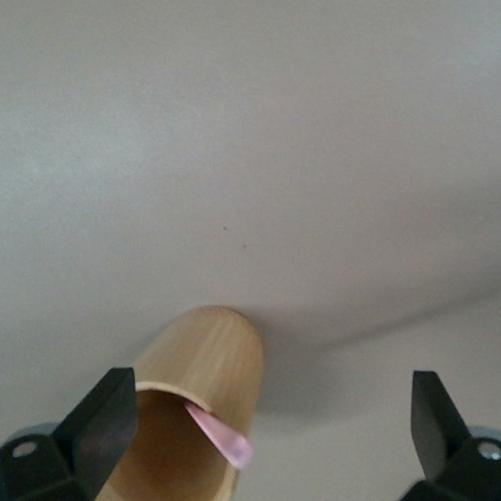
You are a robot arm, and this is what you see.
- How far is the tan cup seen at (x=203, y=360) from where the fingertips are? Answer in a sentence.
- The distance separating the tan cup seen at (x=203, y=360) from the fingertips is 4.5in.
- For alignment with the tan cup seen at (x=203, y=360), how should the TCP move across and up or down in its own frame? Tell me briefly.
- Move the gripper 1.9in left and 1.5in down.
